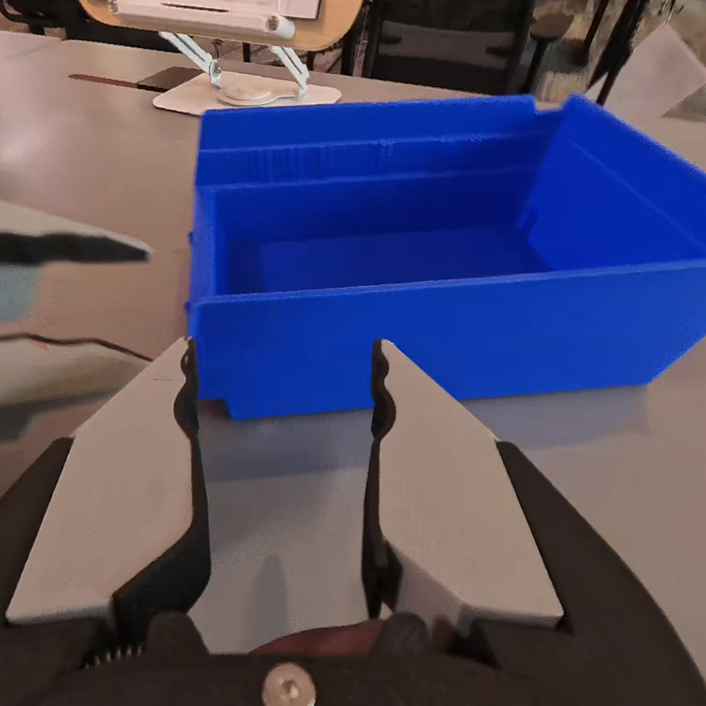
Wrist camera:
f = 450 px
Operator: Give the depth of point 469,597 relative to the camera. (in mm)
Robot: About 64 mm
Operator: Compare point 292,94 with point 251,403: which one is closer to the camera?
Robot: Point 251,403
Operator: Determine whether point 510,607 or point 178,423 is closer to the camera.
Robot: Point 510,607
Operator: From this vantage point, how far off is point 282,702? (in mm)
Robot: About 48 mm
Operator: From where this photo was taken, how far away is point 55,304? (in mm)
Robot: About 310 mm
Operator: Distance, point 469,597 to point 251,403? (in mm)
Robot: About 189 mm
